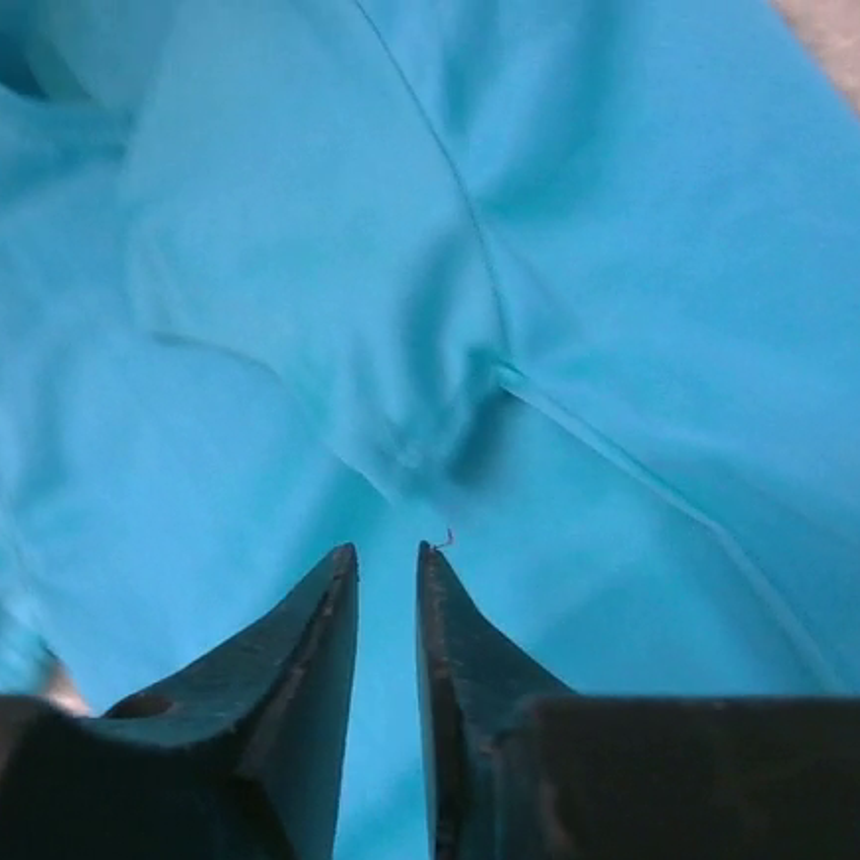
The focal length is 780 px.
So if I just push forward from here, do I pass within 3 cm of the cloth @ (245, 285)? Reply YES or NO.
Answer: NO
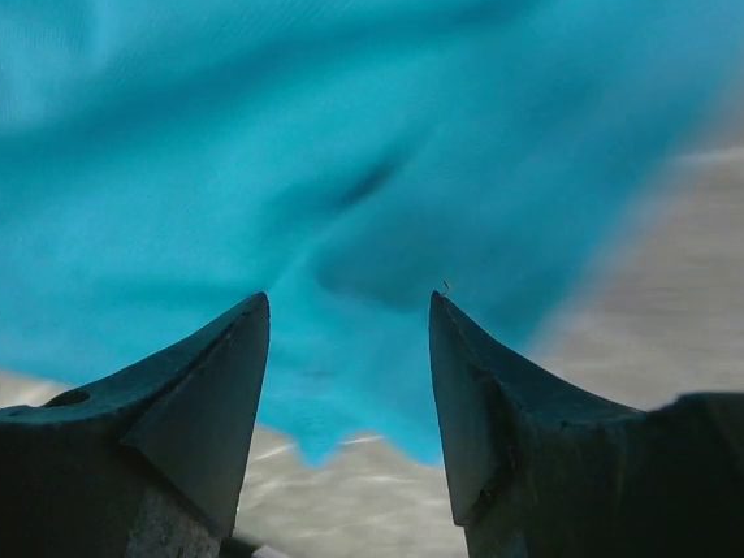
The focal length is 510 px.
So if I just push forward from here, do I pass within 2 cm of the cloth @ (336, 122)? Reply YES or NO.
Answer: NO
